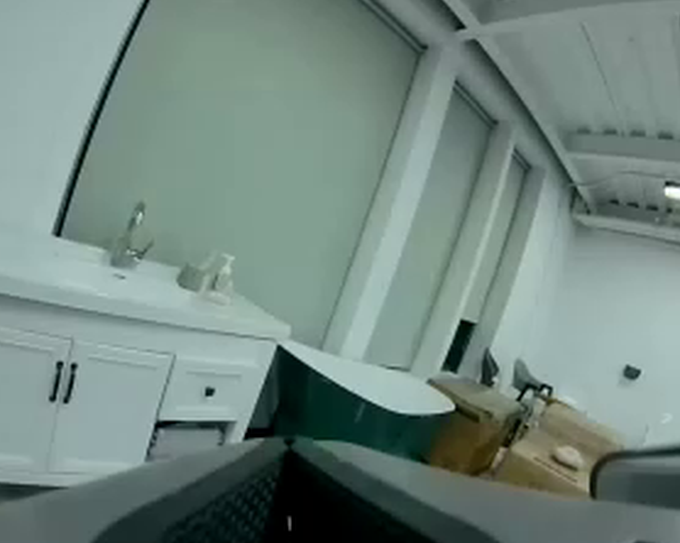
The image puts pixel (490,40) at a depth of 7ft.
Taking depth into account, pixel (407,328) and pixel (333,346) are 3ft apart.
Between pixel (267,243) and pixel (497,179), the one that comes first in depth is pixel (267,243).
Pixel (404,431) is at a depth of 5ft.
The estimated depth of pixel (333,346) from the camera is 7ft.
